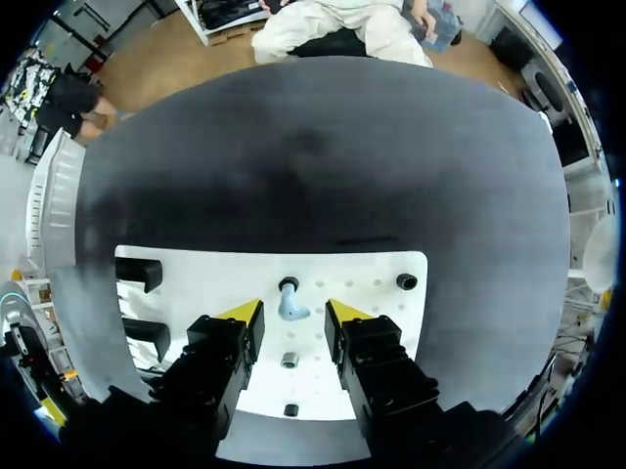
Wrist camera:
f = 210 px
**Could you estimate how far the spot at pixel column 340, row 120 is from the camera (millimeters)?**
151 millimetres

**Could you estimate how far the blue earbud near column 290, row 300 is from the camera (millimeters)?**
112 millimetres

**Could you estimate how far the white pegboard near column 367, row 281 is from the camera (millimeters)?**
134 millimetres

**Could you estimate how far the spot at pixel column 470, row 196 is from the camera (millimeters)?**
135 millimetres

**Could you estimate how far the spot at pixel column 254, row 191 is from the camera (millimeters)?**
154 millimetres

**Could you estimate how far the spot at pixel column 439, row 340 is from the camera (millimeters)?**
129 millimetres

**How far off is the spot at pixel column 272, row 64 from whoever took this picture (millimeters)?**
165 millimetres

